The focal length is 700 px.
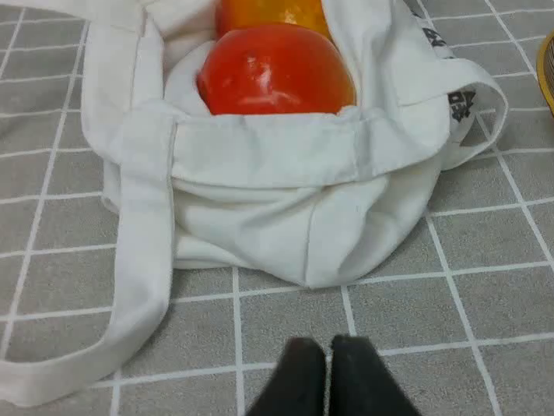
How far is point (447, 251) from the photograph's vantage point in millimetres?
325

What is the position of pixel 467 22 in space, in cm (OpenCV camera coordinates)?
(13.1, -12.8, 48.0)

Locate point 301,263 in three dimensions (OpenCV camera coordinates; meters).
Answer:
(0.010, 0.024, 0.297)

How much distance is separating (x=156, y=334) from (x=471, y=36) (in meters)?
0.30

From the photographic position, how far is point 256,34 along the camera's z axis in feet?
1.04

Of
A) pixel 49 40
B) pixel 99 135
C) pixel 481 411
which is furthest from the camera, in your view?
pixel 49 40

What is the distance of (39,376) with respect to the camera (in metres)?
0.26

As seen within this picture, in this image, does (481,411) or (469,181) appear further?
(469,181)

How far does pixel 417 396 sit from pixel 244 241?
0.10m

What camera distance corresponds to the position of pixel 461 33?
0.47m

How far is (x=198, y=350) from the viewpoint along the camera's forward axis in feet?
0.95

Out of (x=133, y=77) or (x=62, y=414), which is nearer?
(x=62, y=414)

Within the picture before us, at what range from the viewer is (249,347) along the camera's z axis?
28.9 centimetres

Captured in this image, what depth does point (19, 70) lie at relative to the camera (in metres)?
0.46

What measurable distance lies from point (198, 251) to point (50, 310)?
67 mm

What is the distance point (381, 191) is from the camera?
11.68 inches

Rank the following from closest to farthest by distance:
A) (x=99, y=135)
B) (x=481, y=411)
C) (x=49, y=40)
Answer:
(x=481, y=411)
(x=99, y=135)
(x=49, y=40)

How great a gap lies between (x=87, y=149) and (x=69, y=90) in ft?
0.21

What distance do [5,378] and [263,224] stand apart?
0.374ft

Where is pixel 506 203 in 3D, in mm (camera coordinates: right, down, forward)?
(115, -2, 348)

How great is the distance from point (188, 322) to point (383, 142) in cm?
11.3

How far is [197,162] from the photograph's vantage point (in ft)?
0.95
